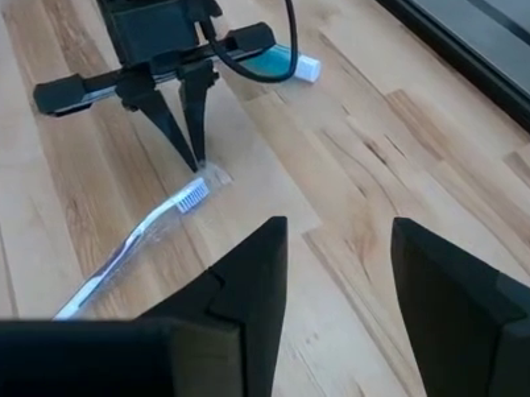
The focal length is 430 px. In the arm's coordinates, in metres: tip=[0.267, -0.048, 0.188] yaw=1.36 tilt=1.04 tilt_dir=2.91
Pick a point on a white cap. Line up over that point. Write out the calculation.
White cap: pixel (309, 66)
Where the gripper would land: (303, 394)
Offset right in the image: about 0.003 m
Offset up in the image: about 0.286 m
Image right, in the arm's axes = (cos(yaw), sin(yaw)) = (cos(1.36), sin(1.36)) = (0.209, 0.978)
Image up, in the arm's axes = (-sin(yaw), cos(yaw)) = (-0.978, 0.209)
Move = offset right * image right + offset up * image up = 0.003 * (0.209, 0.978) + 0.286 * (-0.978, 0.209) = (-0.279, 0.063) m
New position = tip + move = (0.267, -0.048) + (-0.279, 0.063) = (-0.012, 0.015) m
Length of the move = sqrt((-0.279)^2 + 0.063^2) = 0.286 m
Lined up before moving (within 0.02 m)? 0.286 >= 0.02, so no
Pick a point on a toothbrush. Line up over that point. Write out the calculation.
Toothbrush: pixel (191, 194)
Where the gripper would land: (303, 394)
Offset right in the image: about -0.092 m
Offset up in the image: about 0.144 m
Image right, in the arm's axes = (cos(yaw), sin(yaw)) = (cos(1.36), sin(1.36)) = (0.209, 0.978)
Image up, in the arm's axes = (-sin(yaw), cos(yaw)) = (-0.978, 0.209)
Move = offset right * image right + offset up * image up = -0.092 * (0.209, 0.978) + 0.144 * (-0.978, 0.209) = (-0.160, -0.060) m
New position = tip + move = (0.267, -0.048) + (-0.160, -0.060) = (0.107, -0.108) m
Length of the move = sqrt((-0.160)^2 + (-0.060)^2) = 0.171 m
Lined up before moving (within 0.02 m)? 0.171 >= 0.02, so no
